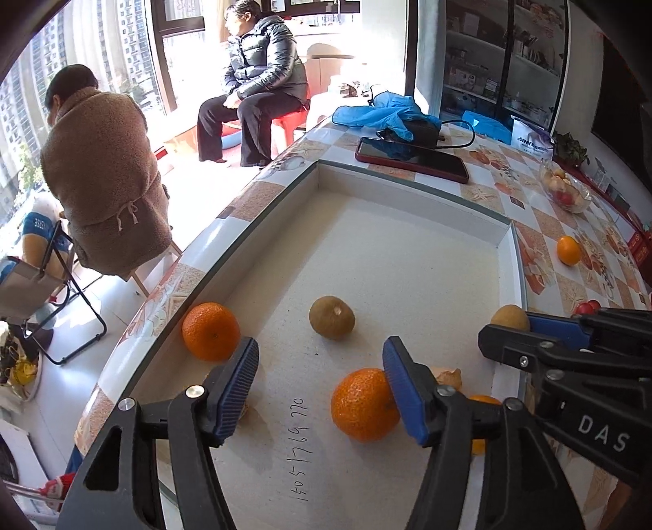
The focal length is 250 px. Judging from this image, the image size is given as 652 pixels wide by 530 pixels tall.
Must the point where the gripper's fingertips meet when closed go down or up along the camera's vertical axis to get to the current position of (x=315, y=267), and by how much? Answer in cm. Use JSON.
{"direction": "up", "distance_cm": 4.3}

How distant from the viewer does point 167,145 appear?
1305mm

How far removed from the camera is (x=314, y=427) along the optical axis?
0.123 meters

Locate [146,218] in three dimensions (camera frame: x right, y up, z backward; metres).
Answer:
(-0.522, 0.179, -0.605)

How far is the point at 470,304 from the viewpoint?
16.9cm

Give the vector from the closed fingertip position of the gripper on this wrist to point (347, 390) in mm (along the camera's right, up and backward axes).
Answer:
(13, -17, 23)

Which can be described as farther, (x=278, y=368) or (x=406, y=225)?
(x=406, y=225)

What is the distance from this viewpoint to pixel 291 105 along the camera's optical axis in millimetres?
1109

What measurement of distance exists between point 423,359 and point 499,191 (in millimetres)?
285

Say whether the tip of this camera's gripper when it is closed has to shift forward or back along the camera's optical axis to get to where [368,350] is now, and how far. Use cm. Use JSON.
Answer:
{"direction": "forward", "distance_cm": 2.1}

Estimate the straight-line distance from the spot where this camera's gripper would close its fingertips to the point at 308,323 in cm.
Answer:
3.4

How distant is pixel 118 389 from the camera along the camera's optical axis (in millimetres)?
127

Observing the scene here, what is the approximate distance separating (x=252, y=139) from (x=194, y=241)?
1.045 metres

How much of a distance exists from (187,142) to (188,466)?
1.752 m

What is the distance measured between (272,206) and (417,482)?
220 millimetres

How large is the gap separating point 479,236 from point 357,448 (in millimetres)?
215

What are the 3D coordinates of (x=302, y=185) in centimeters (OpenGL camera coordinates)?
(-1.6, 8.9, -22.8)

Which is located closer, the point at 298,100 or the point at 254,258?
the point at 254,258

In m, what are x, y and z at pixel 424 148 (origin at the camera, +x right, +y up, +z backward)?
(0.160, 0.200, -0.324)

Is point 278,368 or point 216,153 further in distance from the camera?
point 216,153

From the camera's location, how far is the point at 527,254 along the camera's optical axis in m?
0.200

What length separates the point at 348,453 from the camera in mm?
113

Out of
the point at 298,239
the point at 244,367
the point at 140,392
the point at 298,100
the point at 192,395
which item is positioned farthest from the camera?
the point at 298,100

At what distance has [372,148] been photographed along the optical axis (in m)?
0.314

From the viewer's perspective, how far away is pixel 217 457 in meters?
0.109

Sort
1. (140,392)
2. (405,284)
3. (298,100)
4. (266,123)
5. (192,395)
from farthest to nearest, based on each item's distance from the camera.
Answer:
(298,100), (266,123), (405,284), (140,392), (192,395)

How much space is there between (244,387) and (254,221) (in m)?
0.130
